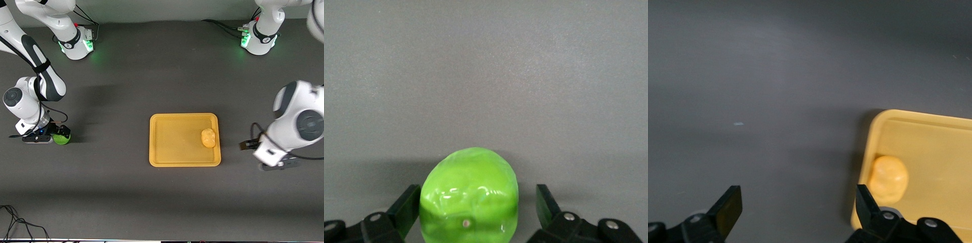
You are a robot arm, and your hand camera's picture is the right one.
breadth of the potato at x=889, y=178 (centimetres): 7.0
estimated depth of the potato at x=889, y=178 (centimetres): 34.7
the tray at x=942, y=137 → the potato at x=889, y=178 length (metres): 0.133
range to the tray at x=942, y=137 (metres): 0.370
